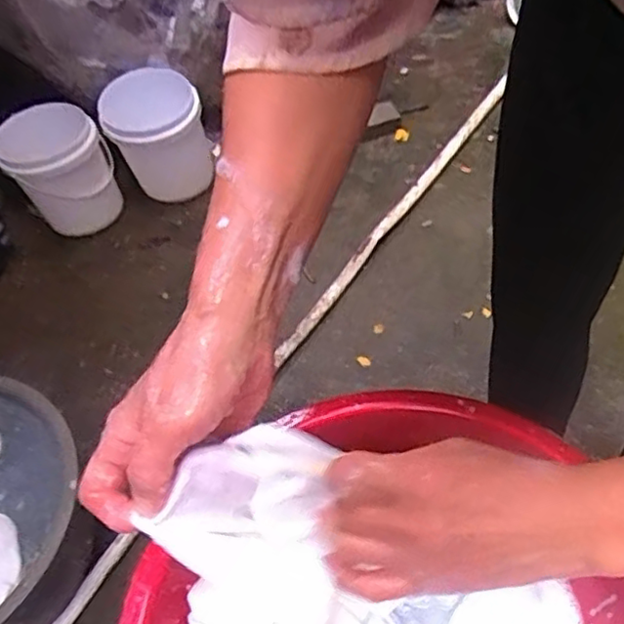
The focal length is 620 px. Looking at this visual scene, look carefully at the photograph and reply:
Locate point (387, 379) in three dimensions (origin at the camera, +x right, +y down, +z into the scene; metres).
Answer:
(0.148, 0.138, 1.177)

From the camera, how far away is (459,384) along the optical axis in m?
1.149

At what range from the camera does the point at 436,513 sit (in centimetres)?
25.9

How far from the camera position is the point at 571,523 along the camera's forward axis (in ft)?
0.847

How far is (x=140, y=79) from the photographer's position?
1489 millimetres

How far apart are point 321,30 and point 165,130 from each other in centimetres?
114.8

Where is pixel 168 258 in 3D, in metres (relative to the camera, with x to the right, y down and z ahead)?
(-0.296, -0.090, 1.445)

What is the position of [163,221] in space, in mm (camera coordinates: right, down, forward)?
(-311, -171, 1494)

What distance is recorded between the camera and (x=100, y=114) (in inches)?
57.10

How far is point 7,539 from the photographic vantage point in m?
0.905

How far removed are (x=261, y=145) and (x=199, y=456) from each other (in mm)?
172

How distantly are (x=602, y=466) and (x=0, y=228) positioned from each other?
4.924 feet

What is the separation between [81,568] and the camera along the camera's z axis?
0.992 metres

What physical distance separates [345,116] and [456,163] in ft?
3.819

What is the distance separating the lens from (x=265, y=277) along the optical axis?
0.363 meters

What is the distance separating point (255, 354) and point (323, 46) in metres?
0.165

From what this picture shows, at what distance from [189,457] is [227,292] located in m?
0.091

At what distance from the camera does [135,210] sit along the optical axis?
1530 mm
